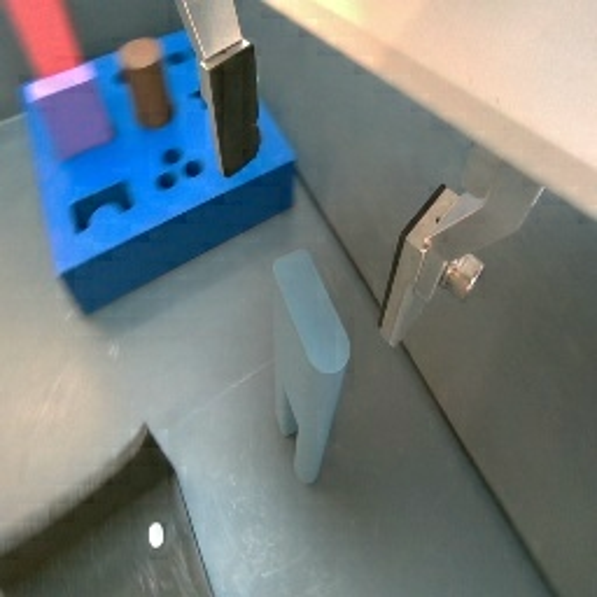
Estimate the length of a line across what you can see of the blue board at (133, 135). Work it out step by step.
True size ≈ 23.0 cm
Endpoints: (94, 61), (197, 255)
Size in pixels = √((197 - 94)² + (255 - 61)²) = 220 px
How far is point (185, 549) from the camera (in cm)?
25.2
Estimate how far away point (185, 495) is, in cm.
27.4
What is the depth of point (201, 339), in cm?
33.0
